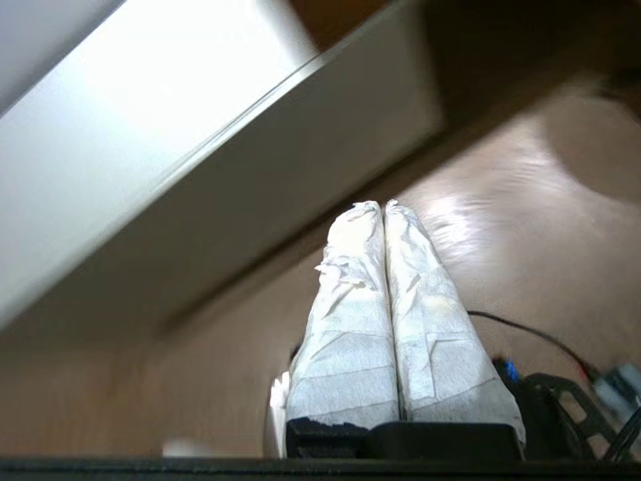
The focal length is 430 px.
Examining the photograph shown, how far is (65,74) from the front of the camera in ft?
2.551

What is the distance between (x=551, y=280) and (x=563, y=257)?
0.209 ft

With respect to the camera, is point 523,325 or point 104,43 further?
point 523,325

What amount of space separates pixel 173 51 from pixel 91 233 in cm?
32.5

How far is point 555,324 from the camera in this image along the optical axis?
994mm

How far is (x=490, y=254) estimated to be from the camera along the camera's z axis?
106.9 centimetres

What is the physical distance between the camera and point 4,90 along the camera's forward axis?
82.1cm

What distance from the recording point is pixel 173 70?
27.43 inches

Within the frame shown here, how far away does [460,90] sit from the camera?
114.8 cm

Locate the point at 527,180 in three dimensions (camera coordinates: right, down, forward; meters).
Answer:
(0.524, -0.153, 1.058)

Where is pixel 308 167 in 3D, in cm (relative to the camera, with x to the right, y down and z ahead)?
(-2.3, -15.1, 88.9)

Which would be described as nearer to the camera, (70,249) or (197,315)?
(70,249)

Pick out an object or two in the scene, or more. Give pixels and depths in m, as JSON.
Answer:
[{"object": "floor", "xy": [582, 221], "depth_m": 1.000}]

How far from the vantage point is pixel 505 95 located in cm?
110.2

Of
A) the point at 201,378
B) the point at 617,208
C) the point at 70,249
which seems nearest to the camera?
the point at 70,249

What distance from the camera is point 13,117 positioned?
2.660ft

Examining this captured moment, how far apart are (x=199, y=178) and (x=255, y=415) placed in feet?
2.645

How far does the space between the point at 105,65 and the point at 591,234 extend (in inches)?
42.63
